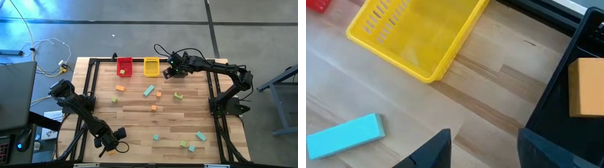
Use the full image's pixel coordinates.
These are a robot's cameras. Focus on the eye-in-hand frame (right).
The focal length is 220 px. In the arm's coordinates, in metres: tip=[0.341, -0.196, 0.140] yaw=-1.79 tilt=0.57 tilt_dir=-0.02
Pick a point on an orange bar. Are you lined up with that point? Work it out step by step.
Orange bar: pixel (588, 88)
Going straight down, the gripper lands at: (492, 141)
Offset right in the picture ≈ 0.100 m
Offset up in the picture ≈ 0.053 m
Picture right, in the arm's axes = (cos(yaw), sin(yaw)) = (cos(-1.79), sin(-1.79)) = (-0.217, -0.976)
Picture up, in the arm's axes = (-sin(yaw), cos(yaw)) = (0.976, -0.217)
Move = offset right × picture right + offset up × picture up = 0.100 × (-0.217, -0.976) + 0.053 × (0.976, -0.217) = (0.030, -0.109) m
Target = tip + move = (0.341, -0.196) + (0.030, -0.109) = (0.371, -0.305) m
Length of the move = √(0.030² + (-0.109)²) = 0.113 m
Lined up (within 0.02 m)? 0.113 ≥ 0.02, so no
